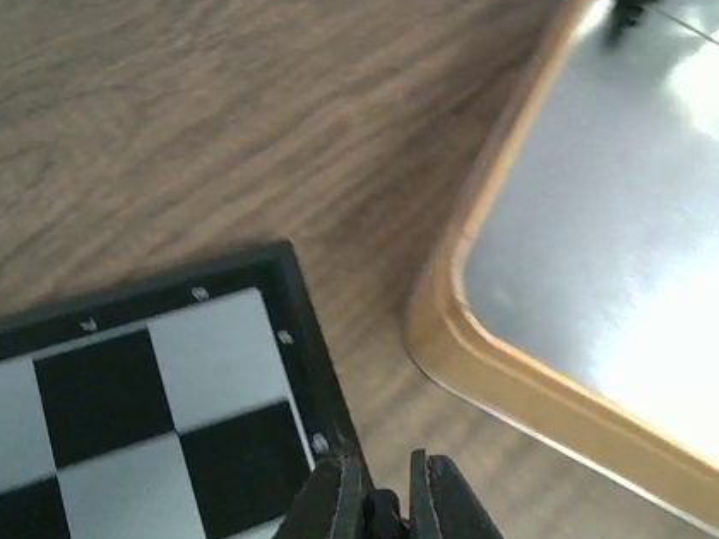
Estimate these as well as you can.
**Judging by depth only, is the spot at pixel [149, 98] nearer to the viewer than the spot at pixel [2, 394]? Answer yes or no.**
no

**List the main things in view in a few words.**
Checkered board, gold-rimmed tin, wood-grain surface, gripper jaws

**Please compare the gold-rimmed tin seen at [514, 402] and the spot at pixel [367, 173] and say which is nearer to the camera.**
The gold-rimmed tin seen at [514, 402] is closer.

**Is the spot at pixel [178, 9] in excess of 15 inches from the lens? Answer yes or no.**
no

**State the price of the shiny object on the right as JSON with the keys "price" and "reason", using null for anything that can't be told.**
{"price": null, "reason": "The price can't be told from the photo."}

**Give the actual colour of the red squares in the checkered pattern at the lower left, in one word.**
Black

